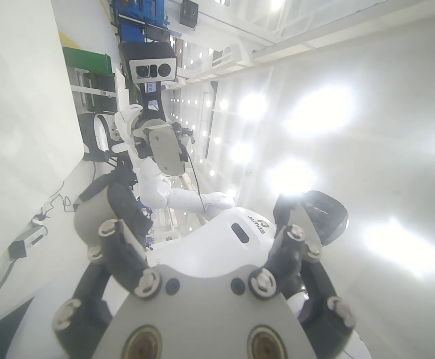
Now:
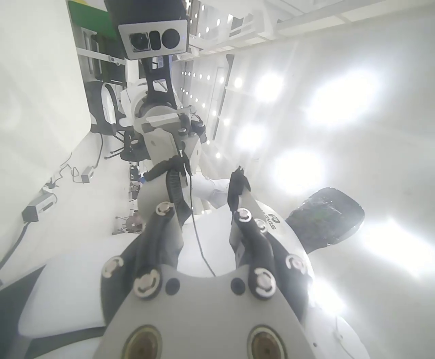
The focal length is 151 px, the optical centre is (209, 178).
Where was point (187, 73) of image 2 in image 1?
[175, 100]
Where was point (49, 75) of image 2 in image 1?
[46, 111]
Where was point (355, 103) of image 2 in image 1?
[330, 114]
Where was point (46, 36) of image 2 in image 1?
[44, 79]
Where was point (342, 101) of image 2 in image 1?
[319, 113]
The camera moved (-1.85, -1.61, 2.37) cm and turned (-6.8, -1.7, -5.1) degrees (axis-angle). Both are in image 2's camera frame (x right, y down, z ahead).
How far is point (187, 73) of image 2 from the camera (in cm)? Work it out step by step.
In image 1: (175, 100)
Lens distortion: small
Without the rotation = (175, 100) rotated by (6.8, 1.7, 5.1) degrees = (186, 73)
Disparity in x = 186 − 187 = -1 px, too small to triangulate
Depth by eye ≈ 678.0 cm
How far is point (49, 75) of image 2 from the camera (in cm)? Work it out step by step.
In image 1: (46, 111)
Lens distortion: small
Without the rotation = (46, 111) rotated by (6.8, 1.7, 5.1) degrees = (52, 76)
Disparity in x = 52 − 49 = 3 px, too small to triangulate
Depth by eye ≈ 33.5 cm
